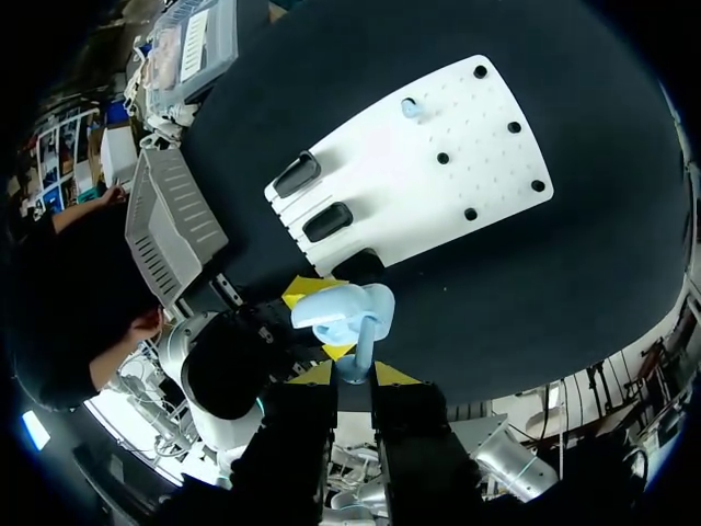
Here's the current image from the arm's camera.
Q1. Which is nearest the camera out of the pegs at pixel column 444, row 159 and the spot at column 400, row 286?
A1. The pegs at pixel column 444, row 159.

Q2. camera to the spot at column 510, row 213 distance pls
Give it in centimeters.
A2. Roughly 18.7 centimeters.

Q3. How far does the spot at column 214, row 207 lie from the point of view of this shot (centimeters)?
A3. Roughly 31.7 centimeters.

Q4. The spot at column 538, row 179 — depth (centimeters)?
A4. Roughly 15.7 centimeters.

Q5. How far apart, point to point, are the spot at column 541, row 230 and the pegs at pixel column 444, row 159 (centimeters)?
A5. Roughly 13.4 centimeters.

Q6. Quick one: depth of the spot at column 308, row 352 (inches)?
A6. Roughly 6.7 inches.

